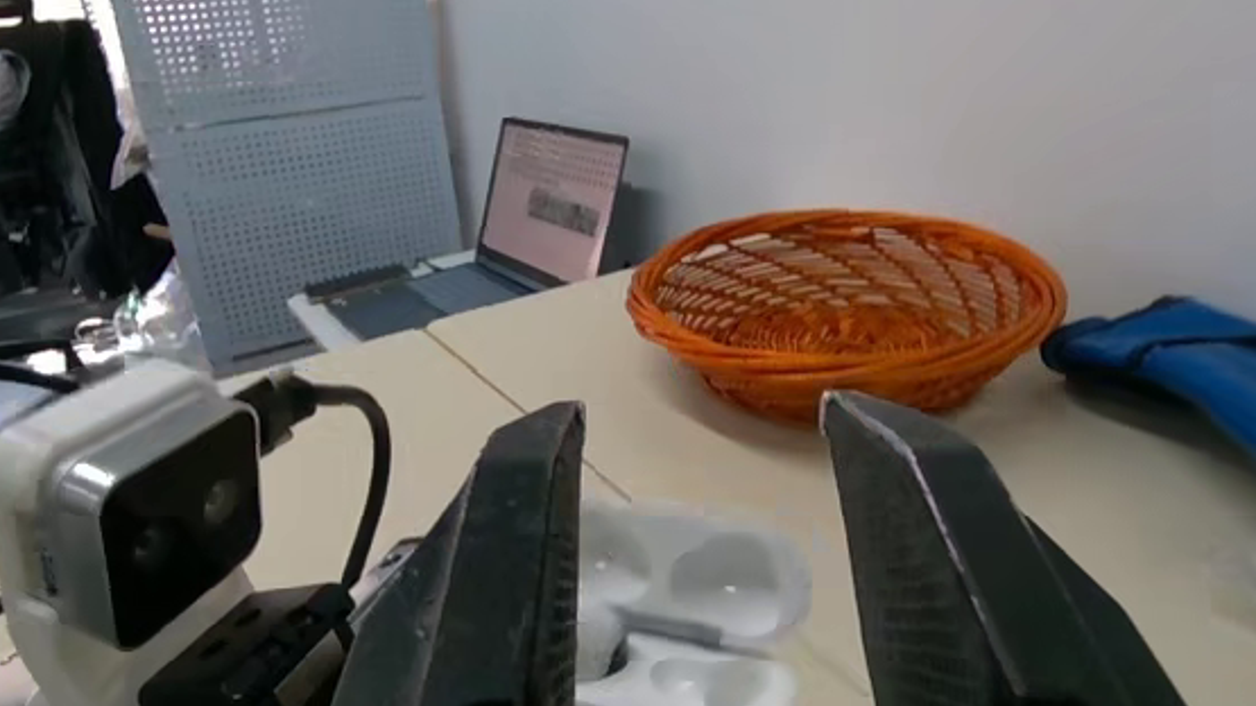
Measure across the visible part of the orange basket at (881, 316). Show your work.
Real size ≈ 26.4 cm
Edge pixels: (632, 316), (1062, 316)
Size in pixels = 1062 - 632 = 430 px
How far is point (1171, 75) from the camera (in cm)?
56.7
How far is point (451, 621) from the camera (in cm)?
6.2
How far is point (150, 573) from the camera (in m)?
0.170
